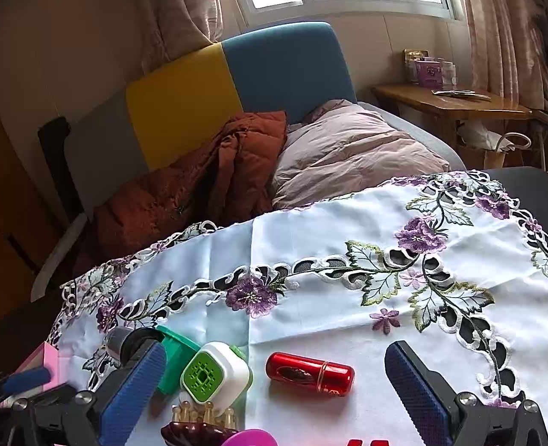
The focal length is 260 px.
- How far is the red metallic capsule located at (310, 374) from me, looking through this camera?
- 17.5 cm.
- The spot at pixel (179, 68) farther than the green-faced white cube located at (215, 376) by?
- 58.1 cm.
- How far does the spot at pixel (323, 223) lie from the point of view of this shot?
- 35.1 cm.
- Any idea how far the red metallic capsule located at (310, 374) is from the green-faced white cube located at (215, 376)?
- 7.3 cm.
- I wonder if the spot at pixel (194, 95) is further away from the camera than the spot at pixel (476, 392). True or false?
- True.
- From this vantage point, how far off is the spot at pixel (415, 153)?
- 45.1 cm.
